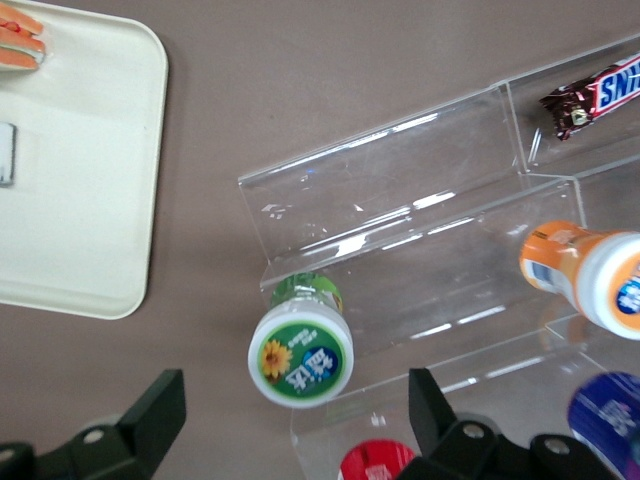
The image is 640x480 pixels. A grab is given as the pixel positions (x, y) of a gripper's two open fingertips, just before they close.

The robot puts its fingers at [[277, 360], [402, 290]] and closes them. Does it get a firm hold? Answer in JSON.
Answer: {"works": false, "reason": "finger_hits_object"}

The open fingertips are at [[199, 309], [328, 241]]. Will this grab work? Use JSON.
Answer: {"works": false, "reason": "misses"}

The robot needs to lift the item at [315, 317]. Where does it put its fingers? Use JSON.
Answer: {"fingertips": [[240, 330], [367, 345]]}

